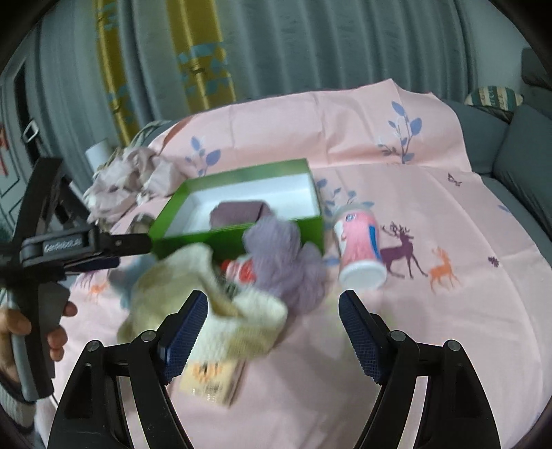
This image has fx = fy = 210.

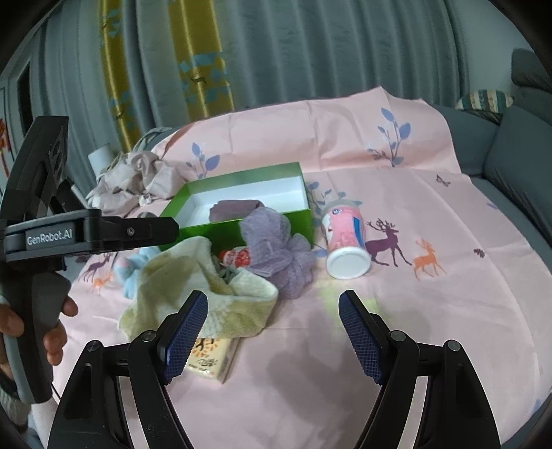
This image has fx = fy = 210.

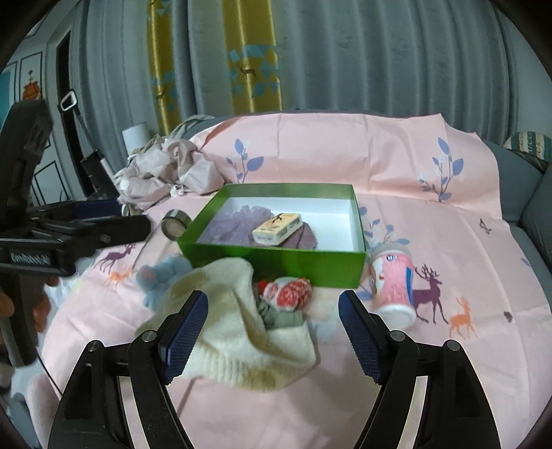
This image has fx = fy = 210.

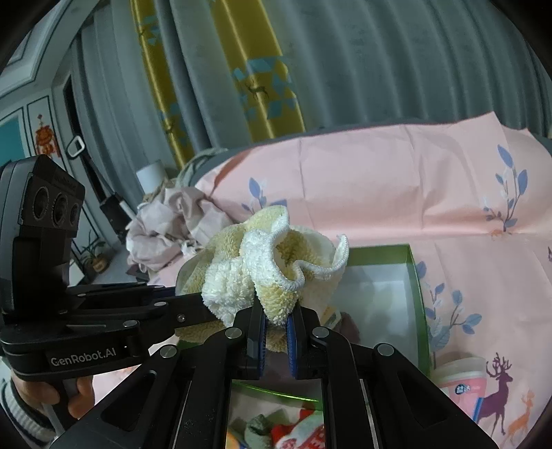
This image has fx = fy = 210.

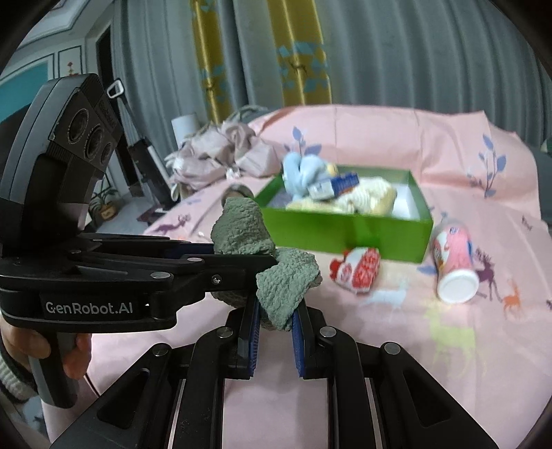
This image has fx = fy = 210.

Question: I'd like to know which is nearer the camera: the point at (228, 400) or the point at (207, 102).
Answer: The point at (228, 400)

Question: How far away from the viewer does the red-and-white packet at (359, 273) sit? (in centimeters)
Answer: 21.3 centimeters

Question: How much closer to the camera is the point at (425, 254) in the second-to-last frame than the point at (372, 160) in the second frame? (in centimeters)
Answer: 23.4 centimeters

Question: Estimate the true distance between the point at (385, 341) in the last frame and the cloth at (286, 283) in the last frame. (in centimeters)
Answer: 15.2 centimeters

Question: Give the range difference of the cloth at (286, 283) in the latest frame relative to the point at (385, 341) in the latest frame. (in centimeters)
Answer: -7.2 centimeters

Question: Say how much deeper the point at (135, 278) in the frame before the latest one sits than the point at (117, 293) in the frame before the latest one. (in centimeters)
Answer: 120.0 centimeters

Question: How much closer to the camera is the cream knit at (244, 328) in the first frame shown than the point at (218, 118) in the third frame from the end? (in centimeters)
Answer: 50.3 centimeters

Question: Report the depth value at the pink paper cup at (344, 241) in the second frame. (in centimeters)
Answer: 24.2 centimeters

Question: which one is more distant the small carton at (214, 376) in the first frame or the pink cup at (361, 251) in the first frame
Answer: The pink cup

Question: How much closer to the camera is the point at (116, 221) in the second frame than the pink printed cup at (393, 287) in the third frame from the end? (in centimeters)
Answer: 12.9 centimeters

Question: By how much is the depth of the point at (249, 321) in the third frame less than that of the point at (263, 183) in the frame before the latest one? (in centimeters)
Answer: 26.5 centimeters

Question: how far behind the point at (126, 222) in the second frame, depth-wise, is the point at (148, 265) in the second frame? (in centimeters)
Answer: 15.0 centimeters

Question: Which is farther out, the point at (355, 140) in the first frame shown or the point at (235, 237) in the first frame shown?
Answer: The point at (355, 140) in the first frame shown

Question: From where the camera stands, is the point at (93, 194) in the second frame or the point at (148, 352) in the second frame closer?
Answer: The point at (148, 352) in the second frame

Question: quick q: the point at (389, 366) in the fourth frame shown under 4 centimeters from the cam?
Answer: No

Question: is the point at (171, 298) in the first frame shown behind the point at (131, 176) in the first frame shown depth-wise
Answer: No

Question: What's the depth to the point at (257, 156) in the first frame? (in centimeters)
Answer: 54.8 centimeters

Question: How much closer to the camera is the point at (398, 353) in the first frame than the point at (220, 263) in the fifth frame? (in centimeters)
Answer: 3.8 centimeters

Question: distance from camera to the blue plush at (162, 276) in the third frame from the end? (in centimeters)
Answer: 24.9 centimeters

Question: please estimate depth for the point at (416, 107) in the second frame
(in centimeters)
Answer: 46.7 centimeters

